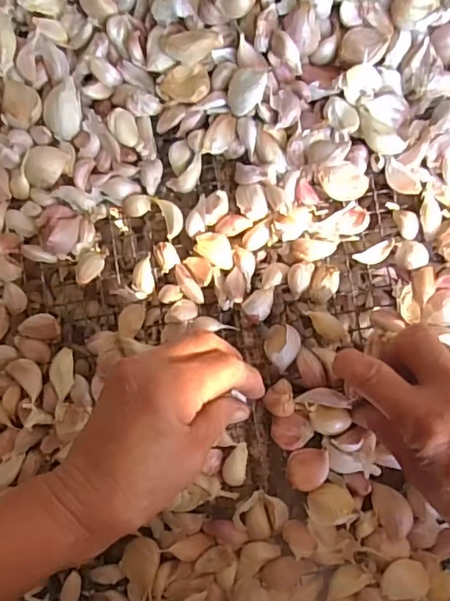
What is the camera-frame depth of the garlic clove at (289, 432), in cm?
35.2
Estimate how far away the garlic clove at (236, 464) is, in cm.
35.7
